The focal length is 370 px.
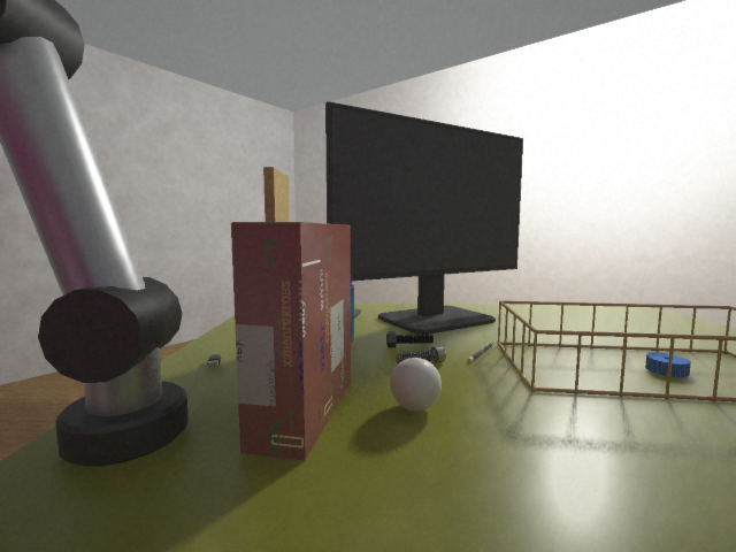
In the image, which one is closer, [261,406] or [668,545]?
[668,545]

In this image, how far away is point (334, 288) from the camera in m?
0.399

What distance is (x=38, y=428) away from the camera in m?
2.059

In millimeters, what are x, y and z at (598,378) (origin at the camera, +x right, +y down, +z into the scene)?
(310, 138, 503)

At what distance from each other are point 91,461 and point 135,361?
8.9cm

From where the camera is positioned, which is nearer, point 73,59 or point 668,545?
point 668,545

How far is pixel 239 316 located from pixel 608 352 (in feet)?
1.936

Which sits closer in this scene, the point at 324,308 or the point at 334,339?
the point at 324,308

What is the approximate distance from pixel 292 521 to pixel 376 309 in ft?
2.275

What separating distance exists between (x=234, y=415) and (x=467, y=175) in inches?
26.56

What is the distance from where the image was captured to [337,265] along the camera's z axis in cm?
41.1

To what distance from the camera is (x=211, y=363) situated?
0.538m

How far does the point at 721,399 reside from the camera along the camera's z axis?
43.4 centimetres

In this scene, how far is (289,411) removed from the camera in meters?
0.320

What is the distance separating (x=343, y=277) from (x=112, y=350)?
230 mm

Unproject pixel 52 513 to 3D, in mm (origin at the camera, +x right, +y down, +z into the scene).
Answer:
(-221, 166, 263)

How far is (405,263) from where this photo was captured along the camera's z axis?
2.532 feet

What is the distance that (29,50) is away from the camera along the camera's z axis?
299 mm

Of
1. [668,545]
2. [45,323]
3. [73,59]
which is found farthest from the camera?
[73,59]

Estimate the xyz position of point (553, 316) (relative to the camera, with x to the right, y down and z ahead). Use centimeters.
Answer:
(43.0, 9.5, 86.7)

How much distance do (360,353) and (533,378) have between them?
260mm

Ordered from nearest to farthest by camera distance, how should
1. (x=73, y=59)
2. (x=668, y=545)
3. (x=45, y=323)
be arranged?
(x=668, y=545)
(x=45, y=323)
(x=73, y=59)

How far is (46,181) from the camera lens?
11.90 inches
